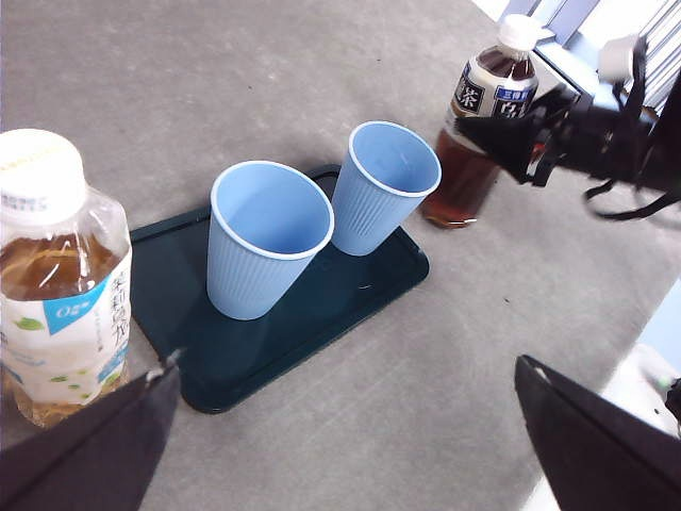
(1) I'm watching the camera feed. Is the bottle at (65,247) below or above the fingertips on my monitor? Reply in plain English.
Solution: In the picture, the bottle at (65,247) is above the fingertips.
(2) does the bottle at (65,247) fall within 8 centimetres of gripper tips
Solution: No
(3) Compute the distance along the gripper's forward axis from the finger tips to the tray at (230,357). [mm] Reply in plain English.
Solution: For the fingertips to be even with the tray at (230,357), the arm must advance 211 millimetres.
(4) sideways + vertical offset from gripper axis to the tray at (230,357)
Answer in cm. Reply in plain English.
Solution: The in-plane displacement from the gripper axis to the tray at (230,357) amounts to 9.1 centimetres left and 12.9 centimetres down.
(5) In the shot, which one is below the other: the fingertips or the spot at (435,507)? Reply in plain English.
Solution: The spot at (435,507) appears below the fingertips in the shot.
